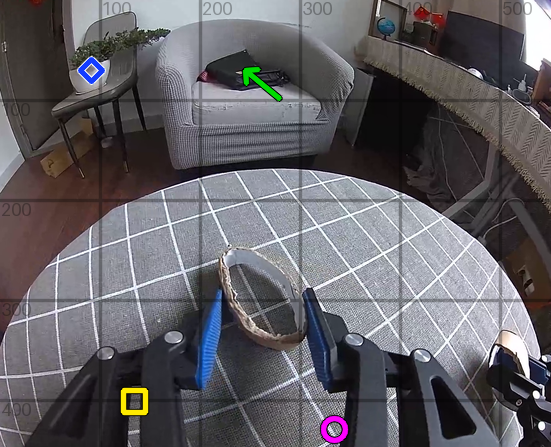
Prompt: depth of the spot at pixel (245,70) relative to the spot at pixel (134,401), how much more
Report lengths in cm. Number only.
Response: 77.8

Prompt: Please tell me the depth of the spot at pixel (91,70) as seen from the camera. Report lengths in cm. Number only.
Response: 65.4

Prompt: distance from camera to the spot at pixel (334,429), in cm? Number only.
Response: 8.1

